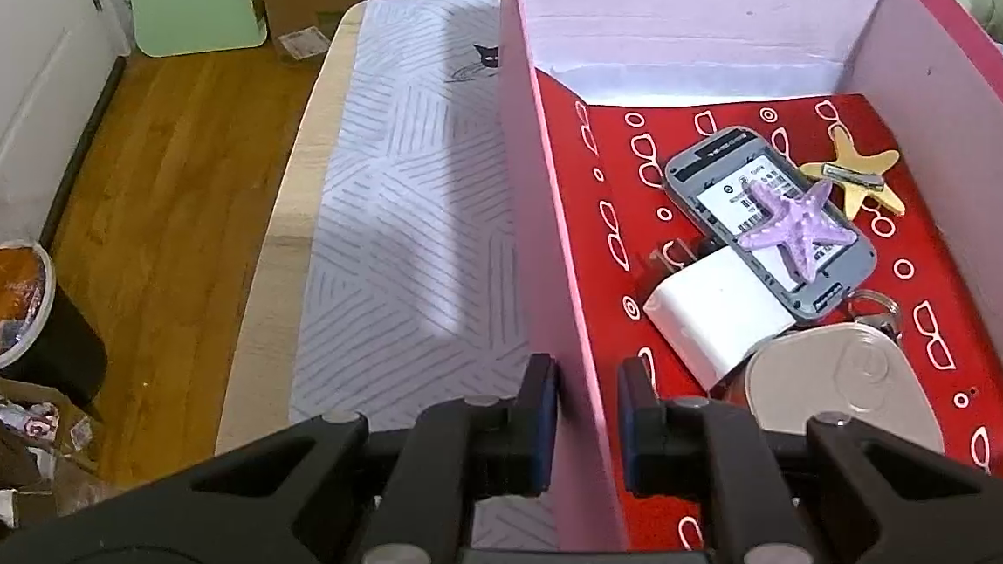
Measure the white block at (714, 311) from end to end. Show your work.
True size ≈ 4.1 cm
Edge pixels: (682, 269), (748, 354)
Apparent size = √((748 − 682)² + (354 − 269)²) = 108 px
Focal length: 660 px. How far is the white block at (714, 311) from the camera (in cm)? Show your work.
Depth = focal length × true size ÷ apparent size = 660 × 4.1 ÷ 108 = 25.1 cm
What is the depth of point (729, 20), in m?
0.321
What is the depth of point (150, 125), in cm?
127.3
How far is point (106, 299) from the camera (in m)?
1.006
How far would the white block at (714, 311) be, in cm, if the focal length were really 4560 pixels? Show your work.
Depth = focal length × true size ÷ apparent size = 4560 × 4.1 ÷ 108 = 173.1 cm
